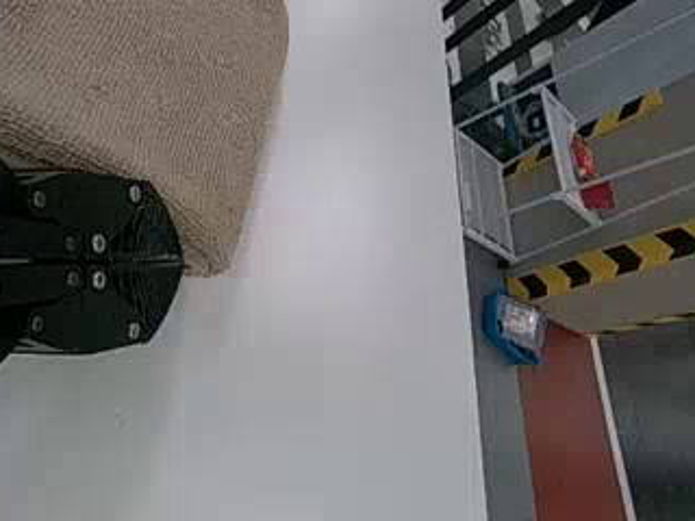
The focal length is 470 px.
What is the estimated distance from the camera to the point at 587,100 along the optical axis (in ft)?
7.035

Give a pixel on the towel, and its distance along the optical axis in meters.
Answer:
(142, 98), 0.207 meters

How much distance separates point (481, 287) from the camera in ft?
6.695

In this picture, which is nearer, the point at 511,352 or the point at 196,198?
the point at 196,198

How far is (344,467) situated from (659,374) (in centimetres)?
384.9

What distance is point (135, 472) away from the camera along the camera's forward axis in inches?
7.35

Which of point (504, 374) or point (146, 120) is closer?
point (146, 120)

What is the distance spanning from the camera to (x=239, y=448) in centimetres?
22.1

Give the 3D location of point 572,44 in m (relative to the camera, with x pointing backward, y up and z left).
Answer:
(-2.318, 1.064, -1.105)

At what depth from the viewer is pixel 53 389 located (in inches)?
6.92

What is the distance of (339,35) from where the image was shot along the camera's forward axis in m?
0.394

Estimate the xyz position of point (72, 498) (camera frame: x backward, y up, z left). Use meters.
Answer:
(-0.170, -0.087, 0.101)

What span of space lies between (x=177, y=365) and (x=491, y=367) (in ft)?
6.180

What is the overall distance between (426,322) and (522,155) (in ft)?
7.285

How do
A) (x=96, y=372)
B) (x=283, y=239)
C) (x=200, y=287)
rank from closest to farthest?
(x=96, y=372) < (x=200, y=287) < (x=283, y=239)

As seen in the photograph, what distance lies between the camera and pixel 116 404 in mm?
190

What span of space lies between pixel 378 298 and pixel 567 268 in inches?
74.81

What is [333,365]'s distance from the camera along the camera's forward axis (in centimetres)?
27.5
